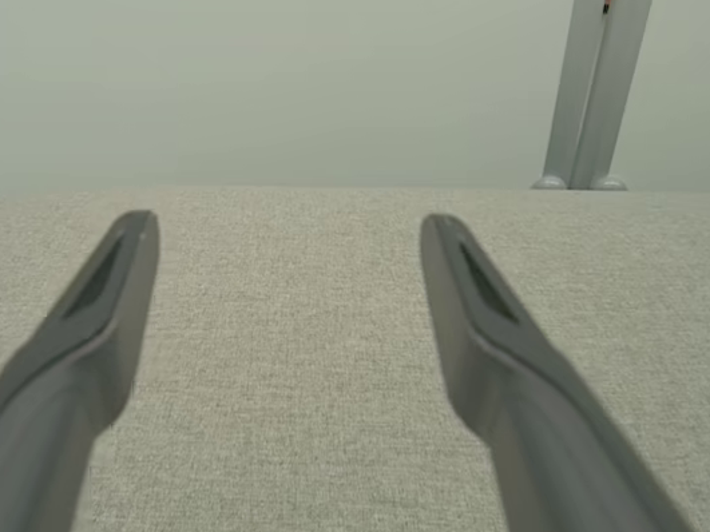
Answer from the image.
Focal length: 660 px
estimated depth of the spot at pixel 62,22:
65.7cm.
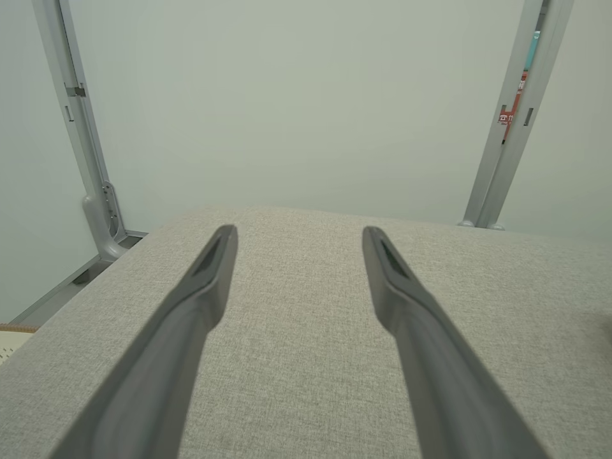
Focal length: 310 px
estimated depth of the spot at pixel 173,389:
6.2cm.
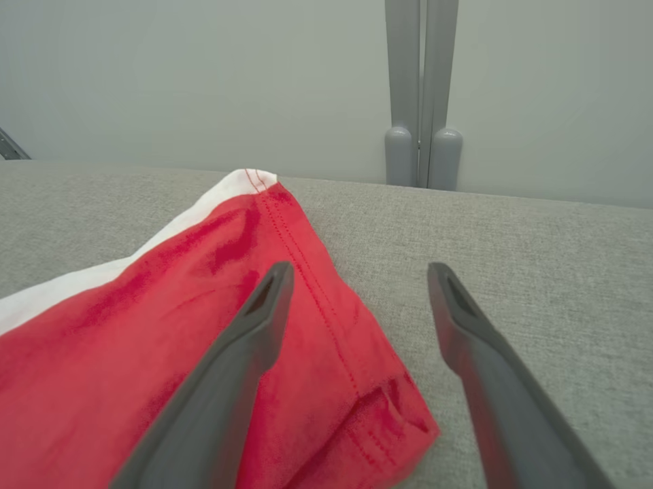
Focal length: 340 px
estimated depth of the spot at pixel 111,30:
46.5cm.
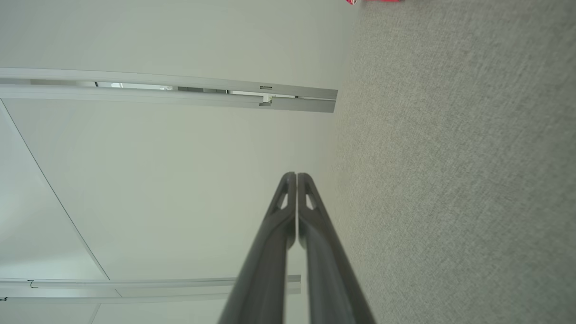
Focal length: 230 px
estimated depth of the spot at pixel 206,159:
80.8cm.
